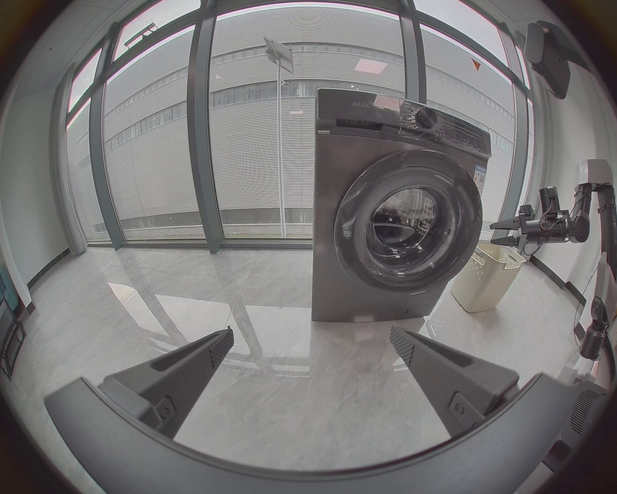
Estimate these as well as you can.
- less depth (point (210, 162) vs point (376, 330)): Point (376, 330).
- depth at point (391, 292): 23 inches.
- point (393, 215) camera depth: 18 inches.
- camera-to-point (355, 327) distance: 27 inches.
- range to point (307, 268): 42 inches.
